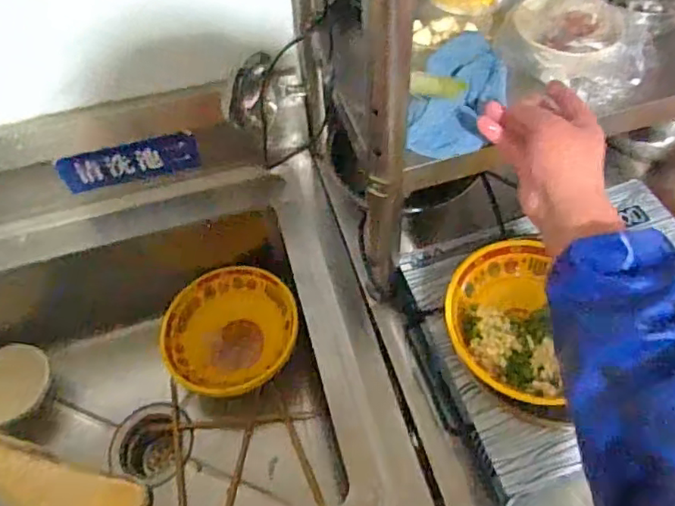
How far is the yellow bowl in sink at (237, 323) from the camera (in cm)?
87.1
